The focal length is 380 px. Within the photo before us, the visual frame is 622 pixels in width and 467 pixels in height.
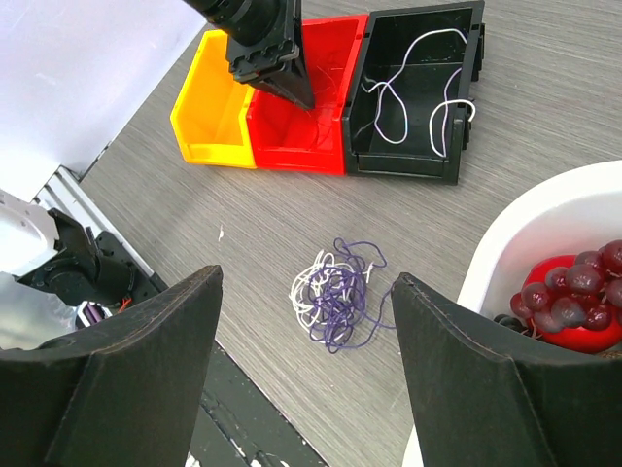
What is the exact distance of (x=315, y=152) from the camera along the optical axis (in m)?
0.430

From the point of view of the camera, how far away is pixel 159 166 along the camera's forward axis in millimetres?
586

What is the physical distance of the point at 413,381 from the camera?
0.119 meters

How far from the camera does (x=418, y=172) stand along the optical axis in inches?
15.40

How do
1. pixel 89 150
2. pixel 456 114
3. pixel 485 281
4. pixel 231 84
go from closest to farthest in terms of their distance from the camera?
pixel 485 281 < pixel 456 114 < pixel 231 84 < pixel 89 150

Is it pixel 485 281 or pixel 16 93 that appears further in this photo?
pixel 16 93

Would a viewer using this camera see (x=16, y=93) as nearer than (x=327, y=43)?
No

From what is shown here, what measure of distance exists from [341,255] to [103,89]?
1.772ft

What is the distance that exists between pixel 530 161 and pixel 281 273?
0.959ft

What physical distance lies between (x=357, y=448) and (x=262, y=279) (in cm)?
20.4

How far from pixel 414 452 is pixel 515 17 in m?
0.479

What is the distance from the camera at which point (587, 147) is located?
1.212ft

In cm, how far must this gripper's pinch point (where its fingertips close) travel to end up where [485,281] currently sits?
13.8

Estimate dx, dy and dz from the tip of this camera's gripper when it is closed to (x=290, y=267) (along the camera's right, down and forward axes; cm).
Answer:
(-2.3, 2.2, 29.8)

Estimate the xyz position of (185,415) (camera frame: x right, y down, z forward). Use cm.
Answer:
(-3.7, 5.3, 11.0)

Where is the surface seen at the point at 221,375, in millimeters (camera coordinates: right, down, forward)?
(-105, 162, 435)

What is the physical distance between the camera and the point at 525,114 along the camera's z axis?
403 mm

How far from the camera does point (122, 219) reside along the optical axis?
58.0cm

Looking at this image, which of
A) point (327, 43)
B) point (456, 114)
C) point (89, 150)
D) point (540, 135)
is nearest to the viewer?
point (456, 114)

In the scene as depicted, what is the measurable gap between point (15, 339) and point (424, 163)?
653mm

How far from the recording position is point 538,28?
42.9 cm

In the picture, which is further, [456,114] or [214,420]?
[214,420]

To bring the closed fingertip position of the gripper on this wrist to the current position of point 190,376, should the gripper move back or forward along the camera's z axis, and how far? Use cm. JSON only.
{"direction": "back", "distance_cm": 3.5}

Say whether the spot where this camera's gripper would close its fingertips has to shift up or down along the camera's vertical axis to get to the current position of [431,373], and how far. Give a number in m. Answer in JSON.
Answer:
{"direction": "down", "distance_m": 0.020}

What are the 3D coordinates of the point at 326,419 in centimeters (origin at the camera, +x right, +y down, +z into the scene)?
(1.4, 18.6, 37.7)

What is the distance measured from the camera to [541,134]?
1.277ft

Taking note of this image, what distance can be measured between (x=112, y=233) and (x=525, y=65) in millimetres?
593
